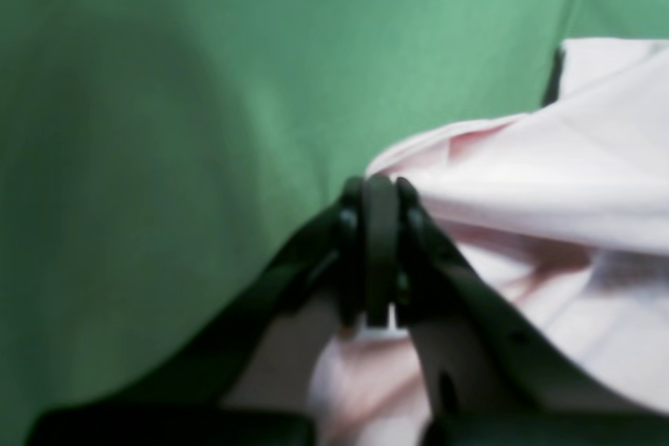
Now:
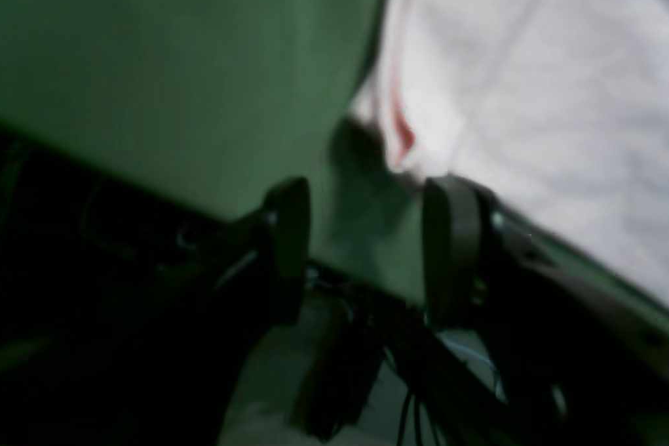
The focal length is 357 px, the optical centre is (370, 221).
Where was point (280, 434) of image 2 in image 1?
out of view
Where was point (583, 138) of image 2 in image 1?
out of view
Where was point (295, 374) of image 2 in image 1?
out of view
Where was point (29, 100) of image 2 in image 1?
out of view
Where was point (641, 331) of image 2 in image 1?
on the gripper
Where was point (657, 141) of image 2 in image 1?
out of view
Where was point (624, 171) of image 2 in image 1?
out of view
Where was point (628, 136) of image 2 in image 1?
out of view
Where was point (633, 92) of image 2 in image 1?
out of view
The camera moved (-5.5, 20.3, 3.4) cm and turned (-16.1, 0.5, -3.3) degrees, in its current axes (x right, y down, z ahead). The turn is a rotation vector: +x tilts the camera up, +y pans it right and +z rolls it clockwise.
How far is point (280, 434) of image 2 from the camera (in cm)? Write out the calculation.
Same point in image 1: out of view, so can't triangulate
Depth by eye: about 90.7 cm
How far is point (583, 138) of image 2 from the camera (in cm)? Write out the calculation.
Same point in image 1: out of view, so can't triangulate
Depth by eye: about 16.2 cm
